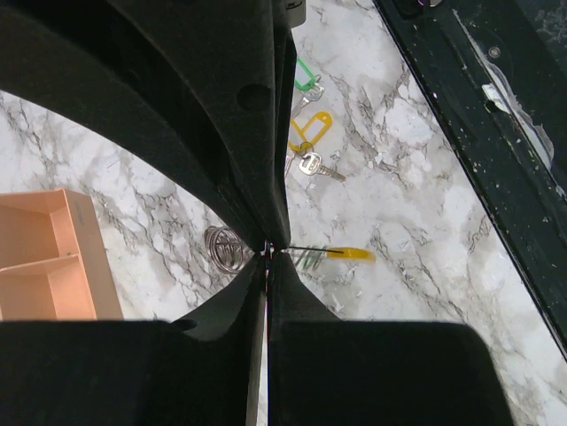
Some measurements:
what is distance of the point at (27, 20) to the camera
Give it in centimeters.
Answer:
4.7 centimeters
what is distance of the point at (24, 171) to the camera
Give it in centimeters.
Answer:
46.6 centimeters
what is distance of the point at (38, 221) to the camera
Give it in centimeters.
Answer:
42.4 centimeters
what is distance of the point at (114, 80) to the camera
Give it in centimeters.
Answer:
6.2 centimeters
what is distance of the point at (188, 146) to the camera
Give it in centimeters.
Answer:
8.7 centimeters
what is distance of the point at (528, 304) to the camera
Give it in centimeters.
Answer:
33.1 centimeters
